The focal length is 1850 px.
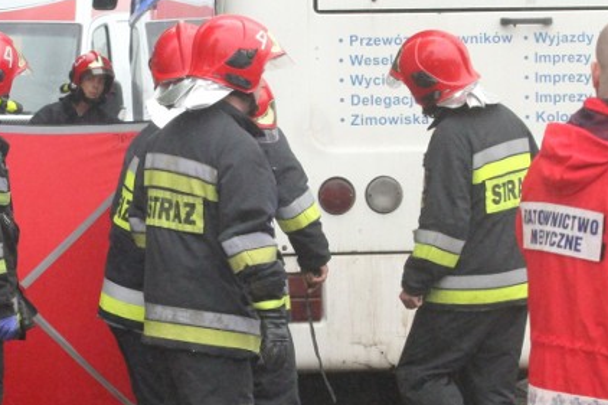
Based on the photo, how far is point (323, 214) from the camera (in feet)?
24.9

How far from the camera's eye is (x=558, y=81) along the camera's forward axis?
7709 millimetres

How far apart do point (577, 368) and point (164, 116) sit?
97.6 inches

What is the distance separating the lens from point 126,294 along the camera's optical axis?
682cm

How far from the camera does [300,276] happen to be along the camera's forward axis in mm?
7482

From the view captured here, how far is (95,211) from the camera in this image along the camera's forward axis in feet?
29.3

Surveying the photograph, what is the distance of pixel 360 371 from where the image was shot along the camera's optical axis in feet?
25.1

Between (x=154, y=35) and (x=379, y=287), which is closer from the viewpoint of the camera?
(x=379, y=287)

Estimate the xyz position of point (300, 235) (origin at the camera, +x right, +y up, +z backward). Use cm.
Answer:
(-1, -12, -681)

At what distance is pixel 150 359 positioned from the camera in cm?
677

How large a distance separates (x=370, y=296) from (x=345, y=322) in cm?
15

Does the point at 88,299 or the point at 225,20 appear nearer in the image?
the point at 225,20

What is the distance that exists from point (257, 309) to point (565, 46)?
217cm

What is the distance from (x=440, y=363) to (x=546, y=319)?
2.66 metres

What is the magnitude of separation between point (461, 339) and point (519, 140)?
77cm

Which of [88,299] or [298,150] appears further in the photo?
[88,299]

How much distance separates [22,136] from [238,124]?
2.76 metres

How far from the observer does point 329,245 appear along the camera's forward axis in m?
7.35

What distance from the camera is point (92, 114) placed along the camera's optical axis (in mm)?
10528

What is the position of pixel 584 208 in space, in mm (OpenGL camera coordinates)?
(632, -13, -4222)

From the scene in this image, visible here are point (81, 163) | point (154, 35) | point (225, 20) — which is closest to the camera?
point (225, 20)

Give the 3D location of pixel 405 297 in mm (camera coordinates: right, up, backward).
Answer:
(381, -357, -6970)

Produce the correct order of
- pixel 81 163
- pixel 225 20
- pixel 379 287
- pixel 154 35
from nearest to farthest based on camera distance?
1. pixel 225 20
2. pixel 379 287
3. pixel 81 163
4. pixel 154 35
